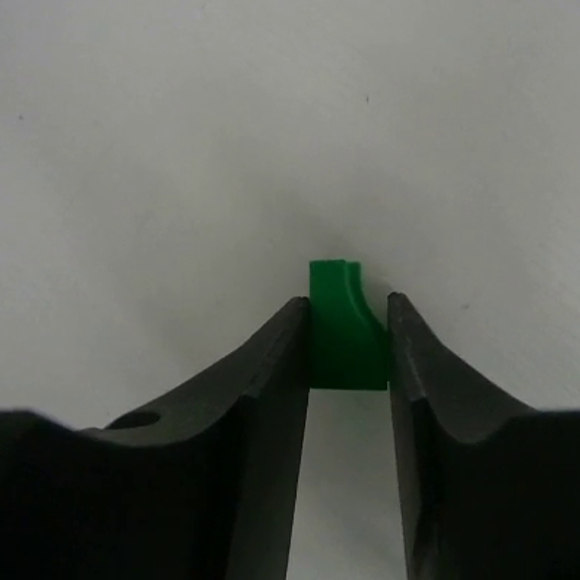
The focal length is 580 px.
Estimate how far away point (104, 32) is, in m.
0.182
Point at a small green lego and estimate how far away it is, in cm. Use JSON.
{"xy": [345, 344], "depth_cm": 13.8}
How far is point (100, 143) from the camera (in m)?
0.179
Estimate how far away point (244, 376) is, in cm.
9.2
